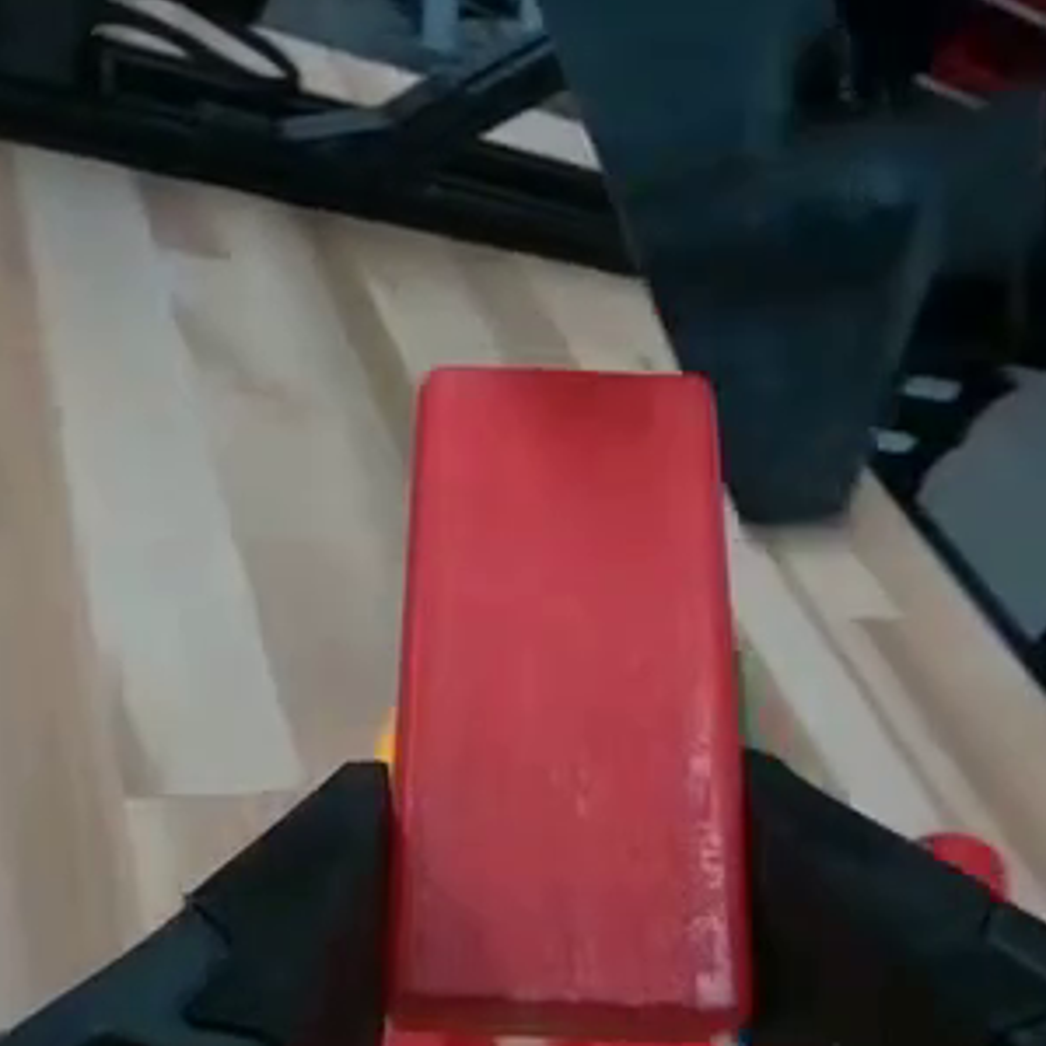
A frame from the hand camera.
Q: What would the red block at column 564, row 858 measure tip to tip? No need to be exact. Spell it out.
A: six centimetres
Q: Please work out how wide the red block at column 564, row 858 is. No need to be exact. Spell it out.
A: three centimetres
